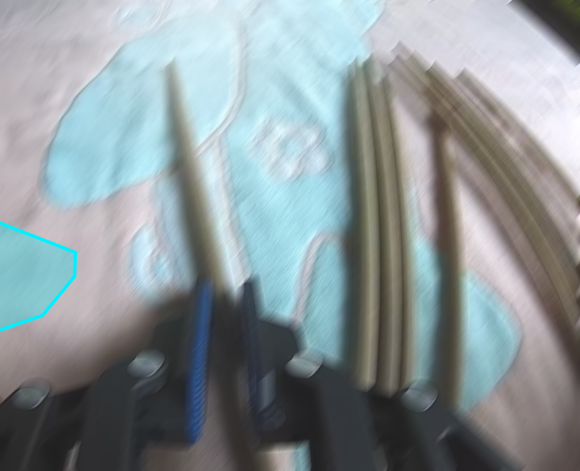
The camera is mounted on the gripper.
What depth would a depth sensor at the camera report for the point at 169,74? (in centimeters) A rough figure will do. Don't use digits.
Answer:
twenty centimetres
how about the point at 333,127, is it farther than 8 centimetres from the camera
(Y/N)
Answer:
Y
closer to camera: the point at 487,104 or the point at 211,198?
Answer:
the point at 211,198
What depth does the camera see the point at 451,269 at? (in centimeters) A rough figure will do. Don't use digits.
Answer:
fifteen centimetres
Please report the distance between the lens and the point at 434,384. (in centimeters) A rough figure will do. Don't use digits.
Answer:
thirteen centimetres
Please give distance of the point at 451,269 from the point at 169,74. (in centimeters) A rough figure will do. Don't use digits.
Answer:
eighteen centimetres
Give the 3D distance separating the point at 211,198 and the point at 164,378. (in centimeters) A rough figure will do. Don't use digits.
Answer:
nine centimetres
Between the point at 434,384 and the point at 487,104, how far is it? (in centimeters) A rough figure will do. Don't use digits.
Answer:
twenty centimetres
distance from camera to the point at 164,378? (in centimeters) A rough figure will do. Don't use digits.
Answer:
seven centimetres
